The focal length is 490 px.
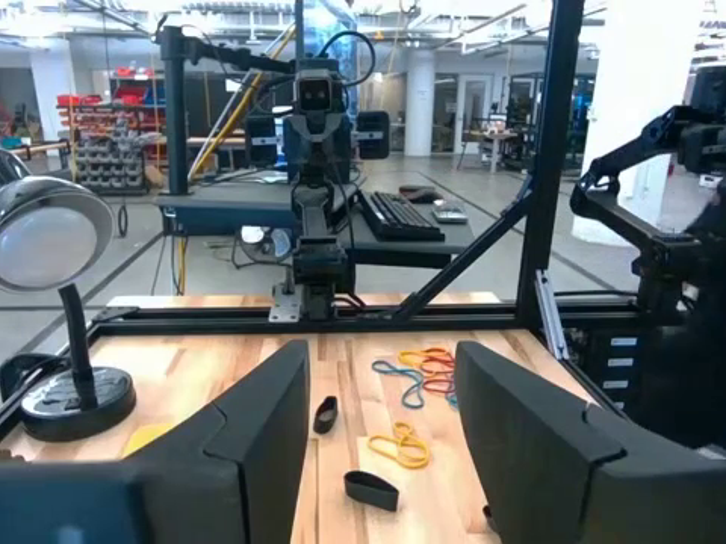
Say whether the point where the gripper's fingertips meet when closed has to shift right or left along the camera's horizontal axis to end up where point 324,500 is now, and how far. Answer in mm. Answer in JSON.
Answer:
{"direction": "left", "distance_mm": 40}

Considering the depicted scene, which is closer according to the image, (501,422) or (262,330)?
(501,422)

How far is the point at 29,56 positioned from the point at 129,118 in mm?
1211

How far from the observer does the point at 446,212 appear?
4.289 feet

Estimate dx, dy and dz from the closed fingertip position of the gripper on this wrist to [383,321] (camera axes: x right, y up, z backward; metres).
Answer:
(0.025, -0.054, -0.635)

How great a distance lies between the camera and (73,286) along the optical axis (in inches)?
22.57

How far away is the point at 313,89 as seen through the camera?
0.583 meters

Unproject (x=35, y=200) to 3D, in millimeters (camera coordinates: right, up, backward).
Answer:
(-307, 67, -442)

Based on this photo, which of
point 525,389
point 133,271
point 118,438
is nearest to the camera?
point 525,389

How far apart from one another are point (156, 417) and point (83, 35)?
473.4cm

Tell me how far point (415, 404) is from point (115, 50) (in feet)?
15.518

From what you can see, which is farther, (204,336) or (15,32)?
(15,32)

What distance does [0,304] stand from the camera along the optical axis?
2564mm

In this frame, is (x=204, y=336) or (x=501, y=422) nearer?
(x=501, y=422)

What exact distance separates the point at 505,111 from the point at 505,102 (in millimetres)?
79

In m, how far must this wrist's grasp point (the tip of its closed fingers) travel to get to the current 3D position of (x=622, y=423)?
0.052

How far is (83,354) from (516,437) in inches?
23.29

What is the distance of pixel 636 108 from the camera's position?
335.9 cm

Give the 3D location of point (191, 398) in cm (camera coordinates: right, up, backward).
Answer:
(-20.4, -15.0, -56.9)

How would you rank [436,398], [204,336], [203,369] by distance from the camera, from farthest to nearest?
[204,336], [203,369], [436,398]

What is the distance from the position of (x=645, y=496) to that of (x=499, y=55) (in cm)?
493.3

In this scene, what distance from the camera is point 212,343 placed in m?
0.681

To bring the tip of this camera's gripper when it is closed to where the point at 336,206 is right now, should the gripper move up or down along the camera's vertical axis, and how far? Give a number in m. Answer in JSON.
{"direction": "up", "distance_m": 0.120}

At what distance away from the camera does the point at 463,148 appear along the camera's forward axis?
4661mm

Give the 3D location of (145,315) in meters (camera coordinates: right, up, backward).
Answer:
(-0.339, -0.067, -0.747)

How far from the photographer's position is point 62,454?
47.0 cm

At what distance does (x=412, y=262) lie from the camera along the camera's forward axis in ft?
3.469
